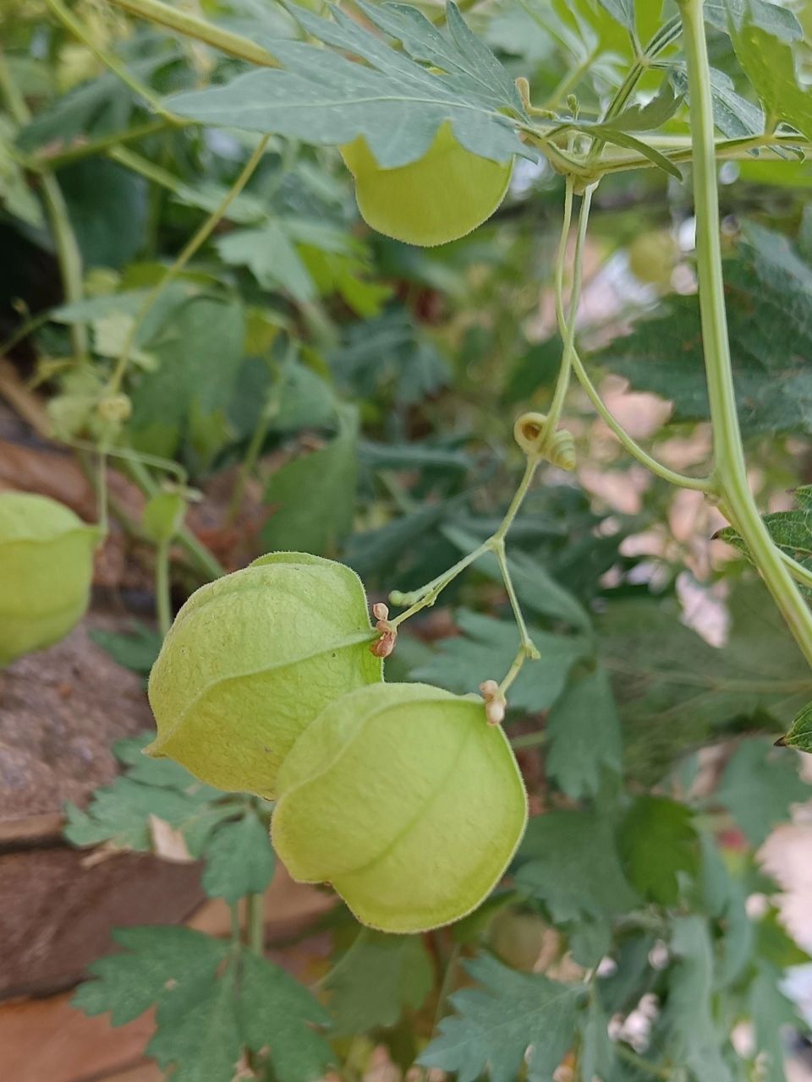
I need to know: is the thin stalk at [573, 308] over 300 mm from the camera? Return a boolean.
false
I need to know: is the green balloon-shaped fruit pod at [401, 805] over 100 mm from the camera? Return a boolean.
true
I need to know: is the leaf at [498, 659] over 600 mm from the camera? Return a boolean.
false
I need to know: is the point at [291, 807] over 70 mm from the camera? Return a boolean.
true
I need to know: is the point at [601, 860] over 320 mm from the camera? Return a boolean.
false
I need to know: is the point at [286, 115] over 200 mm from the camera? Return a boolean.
false
